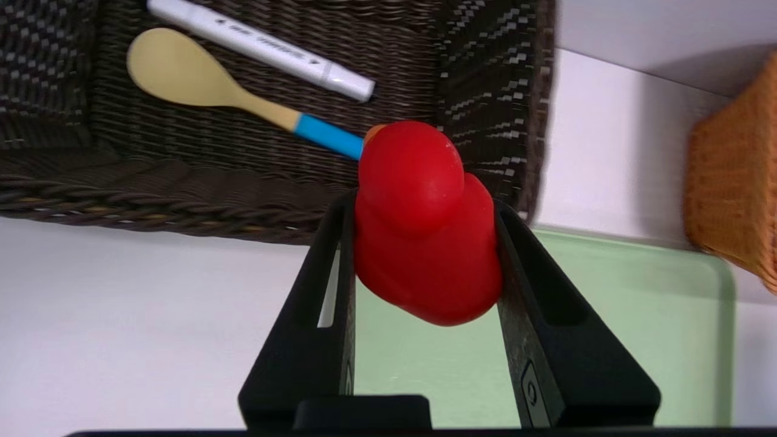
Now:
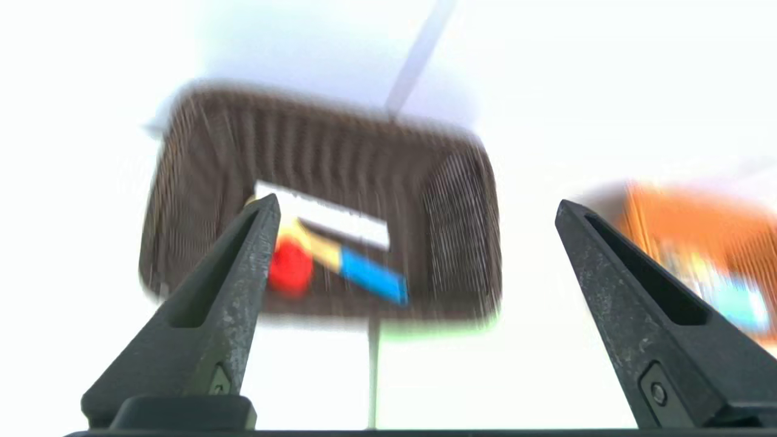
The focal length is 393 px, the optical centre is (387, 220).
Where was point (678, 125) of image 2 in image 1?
out of view
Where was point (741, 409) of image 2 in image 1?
on the gripper
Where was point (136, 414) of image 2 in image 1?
on the gripper
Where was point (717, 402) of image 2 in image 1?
on the gripper
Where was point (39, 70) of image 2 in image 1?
out of view
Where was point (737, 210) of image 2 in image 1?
out of view
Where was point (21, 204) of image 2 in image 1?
out of view
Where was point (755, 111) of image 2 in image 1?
out of view
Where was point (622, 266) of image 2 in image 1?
on the gripper
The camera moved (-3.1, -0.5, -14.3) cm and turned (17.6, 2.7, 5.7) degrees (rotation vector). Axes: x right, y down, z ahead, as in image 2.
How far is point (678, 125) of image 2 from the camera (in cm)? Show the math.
Same point in image 1: out of view, so can't triangulate
Depth by eye ≈ 42.0 cm
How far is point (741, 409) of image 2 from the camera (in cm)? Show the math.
Same point in image 1: it moves with the camera, so can't triangulate
Depth by eye ≈ 6.1 cm
